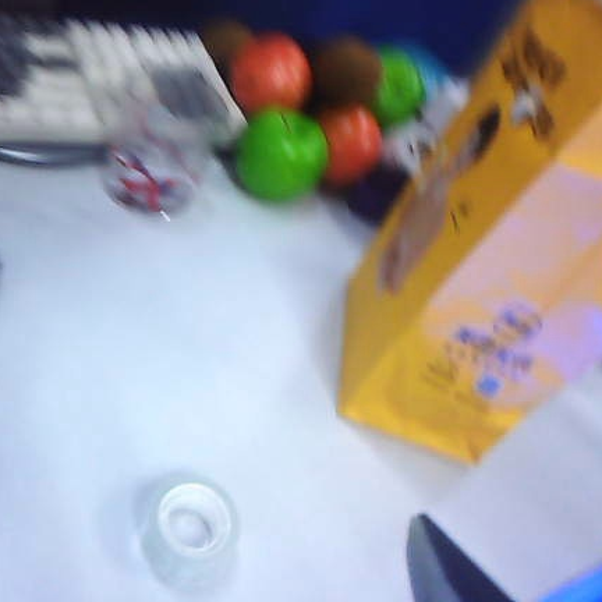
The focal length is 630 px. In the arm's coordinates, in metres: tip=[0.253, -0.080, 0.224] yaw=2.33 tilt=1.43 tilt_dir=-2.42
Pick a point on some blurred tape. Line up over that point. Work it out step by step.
Blurred tape: at (188, 531)
Spot straight below the gripper: below the image
Gap right in the image ≈ 0.044 m
Gap up in the image ≈ 0.121 m
Image right, in the arm's axes = (cos(yaw), sin(yaw)) = (cos(2.33), sin(2.33)) = (-0.688, 0.725)
Image up, in the arm's axes = (-sin(yaw), cos(yaw)) = (-0.725, -0.688)
Move = gap right × image right + gap up × image up = 0.044 × (-0.688, 0.725) + 0.121 × (-0.725, -0.688) = (-0.118, -0.051) m
Target = tip + move = (0.253, -0.080) + (-0.118, -0.051) = (0.135, -0.131) m
Distance to move = √((-0.118)² + (-0.051)²) = 0.129 m
Already lined up (within 0.02 m)? 0.129 ≥ 0.02, so no
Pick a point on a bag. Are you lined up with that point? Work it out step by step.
Bag: at (507, 254)
Spot straight below the gripper: below the image
Gap right in the image ≈ 0.163 m
Gap up in the image ≈ 0.200 m
Image right, in the arm's axes = (cos(yaw), sin(yaw)) = (cos(2.33), sin(2.33)) = (-0.688, 0.725)
Image up, in the arm's axes = (-sin(yaw), cos(yaw)) = (-0.725, -0.688)
Move = gap right × image right + gap up × image up = 0.163 × (-0.688, 0.725) + 0.200 × (-0.725, -0.688) = (-0.257, -0.019) m
Target = tip + move = (0.253, -0.080) + (-0.257, -0.019) = (-0.004, -0.099) m
Distance to move = √((-0.257)² + (-0.019)²) = 0.258 m
Lined up (within 0.02 m)? 0.258 ≥ 0.02, so no
